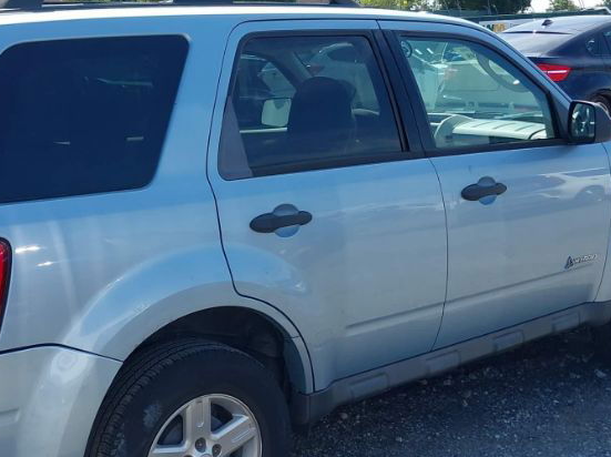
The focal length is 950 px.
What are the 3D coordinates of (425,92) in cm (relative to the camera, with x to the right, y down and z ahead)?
(50, -57, 414)

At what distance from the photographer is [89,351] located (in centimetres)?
284

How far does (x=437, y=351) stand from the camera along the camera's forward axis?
13.4ft

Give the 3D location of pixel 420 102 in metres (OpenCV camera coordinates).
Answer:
(0.47, -0.51, 4.03)

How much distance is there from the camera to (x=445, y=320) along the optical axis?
13.3ft

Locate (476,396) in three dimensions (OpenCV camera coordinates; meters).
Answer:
(0.86, 0.86, 4.90)

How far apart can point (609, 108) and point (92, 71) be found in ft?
33.7

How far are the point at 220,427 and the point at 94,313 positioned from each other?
27.6 inches

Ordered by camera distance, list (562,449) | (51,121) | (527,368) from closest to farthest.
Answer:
(51,121) → (562,449) → (527,368)

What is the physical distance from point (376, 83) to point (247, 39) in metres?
0.66

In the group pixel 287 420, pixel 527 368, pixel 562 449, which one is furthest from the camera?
pixel 527 368

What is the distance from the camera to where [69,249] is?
2.82 meters

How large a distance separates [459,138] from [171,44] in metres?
1.43

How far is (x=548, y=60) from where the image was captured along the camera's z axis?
12.1m

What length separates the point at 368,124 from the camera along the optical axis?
3.83 metres

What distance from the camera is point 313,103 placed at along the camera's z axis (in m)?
3.67

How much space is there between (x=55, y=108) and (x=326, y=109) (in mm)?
1142

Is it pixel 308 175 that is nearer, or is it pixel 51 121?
pixel 51 121

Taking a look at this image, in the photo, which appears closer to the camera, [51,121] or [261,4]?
[51,121]

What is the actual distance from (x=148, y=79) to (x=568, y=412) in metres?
2.74

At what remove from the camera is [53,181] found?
289 cm

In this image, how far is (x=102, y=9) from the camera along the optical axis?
3.33 meters
